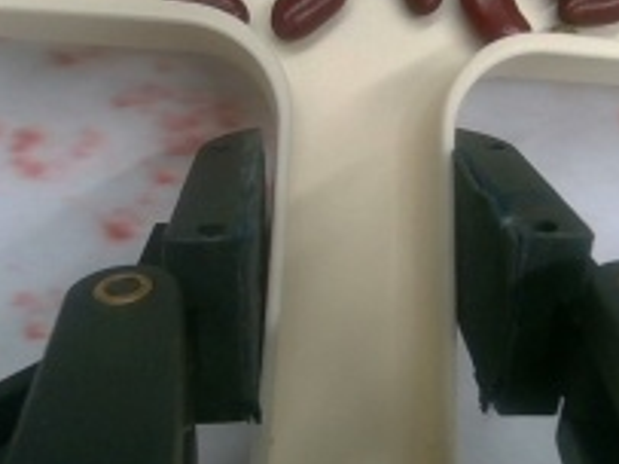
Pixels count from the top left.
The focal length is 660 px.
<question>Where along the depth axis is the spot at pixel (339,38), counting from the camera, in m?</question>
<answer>roughly 0.097 meters</answer>
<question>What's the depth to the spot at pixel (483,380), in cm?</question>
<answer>roughly 7.4 centimeters</answer>
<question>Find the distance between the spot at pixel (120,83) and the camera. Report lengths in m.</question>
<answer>roughly 0.111 meters</answer>
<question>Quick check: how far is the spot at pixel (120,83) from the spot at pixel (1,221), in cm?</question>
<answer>roughly 3.0 centimeters</answer>
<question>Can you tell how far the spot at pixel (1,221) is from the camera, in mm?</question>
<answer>roughly 108 millimeters</answer>
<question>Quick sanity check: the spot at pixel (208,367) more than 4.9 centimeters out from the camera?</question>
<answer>yep</answer>
